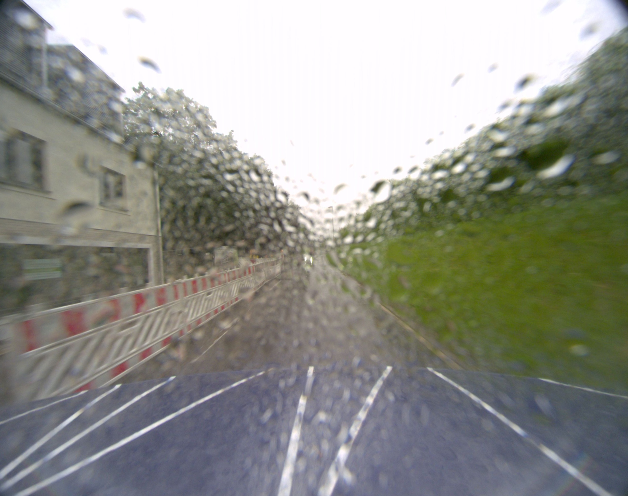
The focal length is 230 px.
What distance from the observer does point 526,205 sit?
21.6 ft

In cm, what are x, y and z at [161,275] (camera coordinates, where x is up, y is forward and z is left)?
(-123, 1011, 674)

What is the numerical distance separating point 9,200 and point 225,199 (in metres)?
11.5

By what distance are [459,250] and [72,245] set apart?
10662 mm

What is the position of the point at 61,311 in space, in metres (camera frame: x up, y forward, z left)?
(-1.66, 5.96, 6.61)

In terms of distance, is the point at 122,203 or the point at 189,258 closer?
the point at 122,203

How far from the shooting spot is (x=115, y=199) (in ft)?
27.3

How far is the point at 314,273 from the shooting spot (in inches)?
630

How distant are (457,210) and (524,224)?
16.3 feet

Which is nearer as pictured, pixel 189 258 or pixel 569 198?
pixel 569 198

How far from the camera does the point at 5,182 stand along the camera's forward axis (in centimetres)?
521

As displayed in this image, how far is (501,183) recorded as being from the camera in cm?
709

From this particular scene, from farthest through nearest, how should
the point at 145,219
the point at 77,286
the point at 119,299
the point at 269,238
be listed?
the point at 269,238
the point at 77,286
the point at 145,219
the point at 119,299

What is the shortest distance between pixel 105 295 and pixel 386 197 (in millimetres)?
16410

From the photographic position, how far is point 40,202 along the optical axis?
571 cm

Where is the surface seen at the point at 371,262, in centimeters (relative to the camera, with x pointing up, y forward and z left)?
(-76, 1245, -307)

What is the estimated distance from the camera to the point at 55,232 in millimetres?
6017

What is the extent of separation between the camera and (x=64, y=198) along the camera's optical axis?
6304 mm

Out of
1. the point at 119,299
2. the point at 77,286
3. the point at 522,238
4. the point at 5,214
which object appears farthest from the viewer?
the point at 77,286

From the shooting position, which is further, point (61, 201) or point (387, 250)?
point (387, 250)

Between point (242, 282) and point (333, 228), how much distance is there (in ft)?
101

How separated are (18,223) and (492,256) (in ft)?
34.7

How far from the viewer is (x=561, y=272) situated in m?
3.48
